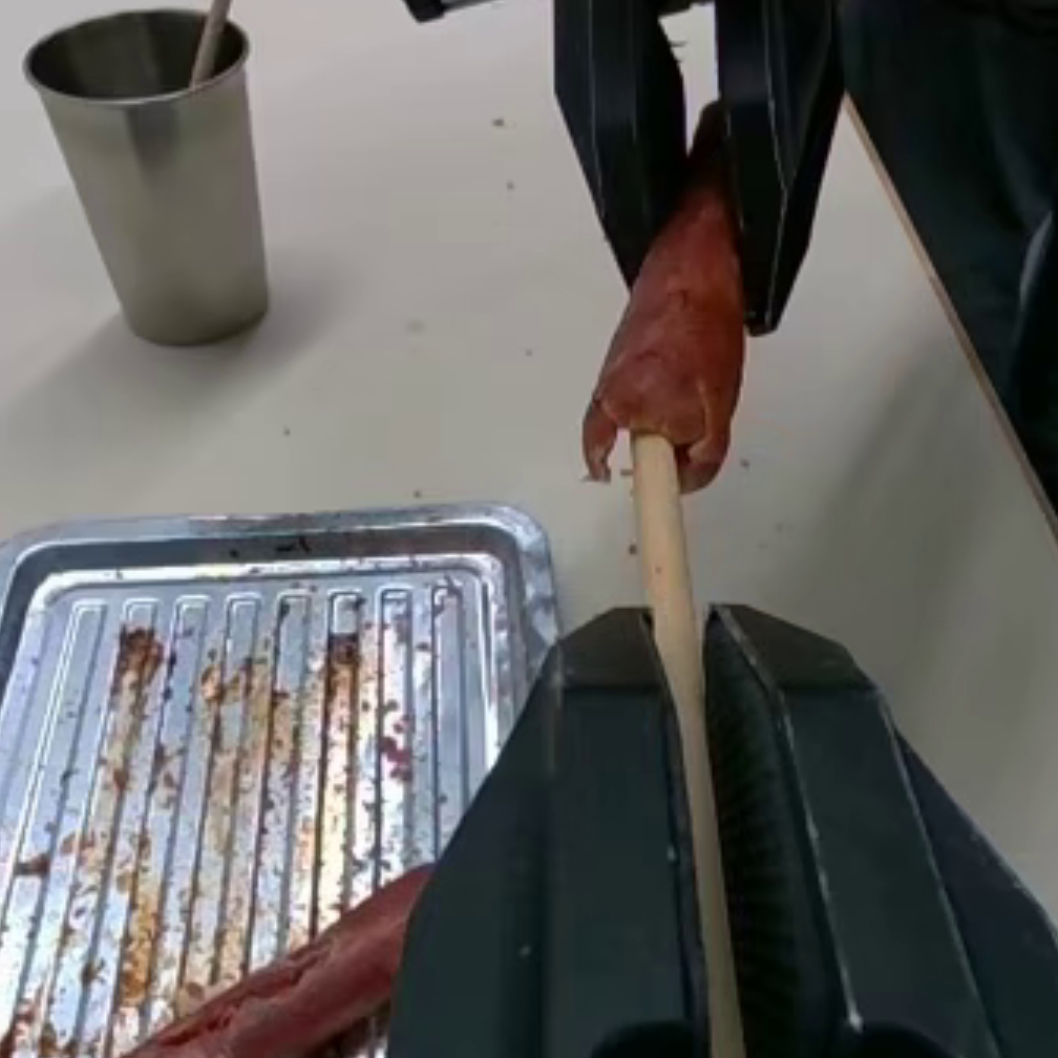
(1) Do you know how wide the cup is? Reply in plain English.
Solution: The cup: about 5.1 centimetres.
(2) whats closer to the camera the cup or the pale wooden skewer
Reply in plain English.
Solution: The pale wooden skewer is closer.
